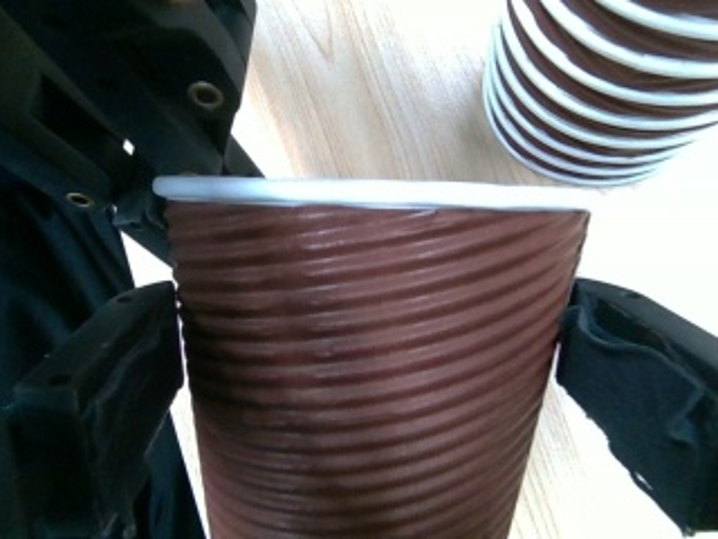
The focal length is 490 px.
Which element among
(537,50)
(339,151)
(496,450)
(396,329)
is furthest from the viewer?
(339,151)

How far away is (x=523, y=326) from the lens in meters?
0.076

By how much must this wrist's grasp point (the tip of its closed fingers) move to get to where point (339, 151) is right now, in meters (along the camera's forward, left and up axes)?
(0.105, 0.010, 0.059)

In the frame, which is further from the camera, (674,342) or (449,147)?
(449,147)

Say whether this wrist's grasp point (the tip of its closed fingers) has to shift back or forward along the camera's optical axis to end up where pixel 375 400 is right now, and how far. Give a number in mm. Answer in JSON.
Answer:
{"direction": "back", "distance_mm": 37}

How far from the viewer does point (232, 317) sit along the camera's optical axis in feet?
0.251

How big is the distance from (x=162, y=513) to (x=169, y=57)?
0.848 feet

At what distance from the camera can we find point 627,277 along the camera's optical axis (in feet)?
0.637

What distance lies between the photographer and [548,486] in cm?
19.0

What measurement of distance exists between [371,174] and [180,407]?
0.137m

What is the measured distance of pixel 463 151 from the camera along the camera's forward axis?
0.209m

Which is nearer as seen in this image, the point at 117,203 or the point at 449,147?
the point at 117,203

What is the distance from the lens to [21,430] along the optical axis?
0.181 feet

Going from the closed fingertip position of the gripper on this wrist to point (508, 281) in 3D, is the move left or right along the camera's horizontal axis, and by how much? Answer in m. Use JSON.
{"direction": "right", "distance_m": 0.019}

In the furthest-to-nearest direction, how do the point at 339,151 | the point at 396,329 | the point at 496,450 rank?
1. the point at 339,151
2. the point at 496,450
3. the point at 396,329

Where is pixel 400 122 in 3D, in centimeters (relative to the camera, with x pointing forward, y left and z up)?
(21.5, -1.8, 6.4)

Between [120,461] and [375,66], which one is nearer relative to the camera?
[120,461]

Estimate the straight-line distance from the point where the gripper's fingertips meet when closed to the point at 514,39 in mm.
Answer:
97

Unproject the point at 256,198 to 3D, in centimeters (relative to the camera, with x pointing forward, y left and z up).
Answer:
(5.9, 1.3, 0.9)

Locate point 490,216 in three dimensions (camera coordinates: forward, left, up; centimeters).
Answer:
(6.3, -1.7, 0.7)

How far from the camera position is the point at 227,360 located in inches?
2.68

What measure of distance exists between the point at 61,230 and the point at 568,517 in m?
0.310

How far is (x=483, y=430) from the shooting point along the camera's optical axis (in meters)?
0.085

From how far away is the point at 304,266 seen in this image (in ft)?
0.204

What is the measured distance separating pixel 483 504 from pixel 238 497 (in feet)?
0.146

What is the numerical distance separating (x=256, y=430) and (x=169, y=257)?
0.185 ft
